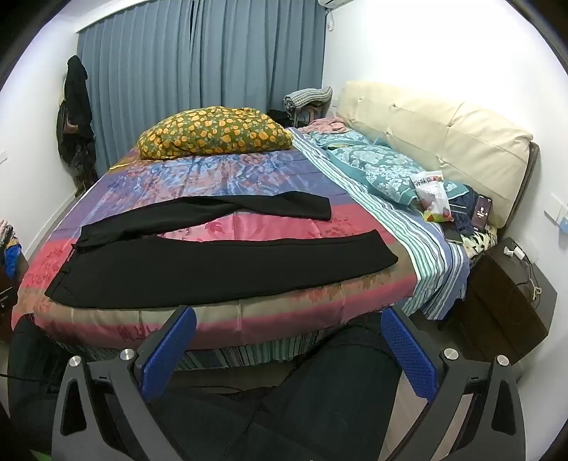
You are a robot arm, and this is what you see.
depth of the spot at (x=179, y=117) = 1.04 m
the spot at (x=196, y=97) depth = 1.92 m
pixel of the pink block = can't see any pink block
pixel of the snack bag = (x=433, y=200)
